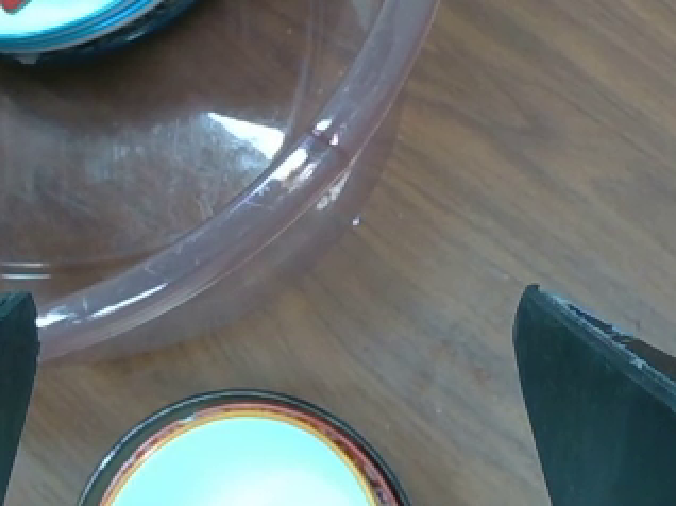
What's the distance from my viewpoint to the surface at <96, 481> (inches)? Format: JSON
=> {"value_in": 12.1}
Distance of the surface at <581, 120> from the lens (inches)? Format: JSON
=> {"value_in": 15.1}
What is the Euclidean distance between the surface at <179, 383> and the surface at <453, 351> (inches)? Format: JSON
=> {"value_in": 4.8}
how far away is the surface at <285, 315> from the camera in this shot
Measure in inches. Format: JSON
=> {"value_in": 14.9}
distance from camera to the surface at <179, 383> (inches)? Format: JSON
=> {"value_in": 14.9}
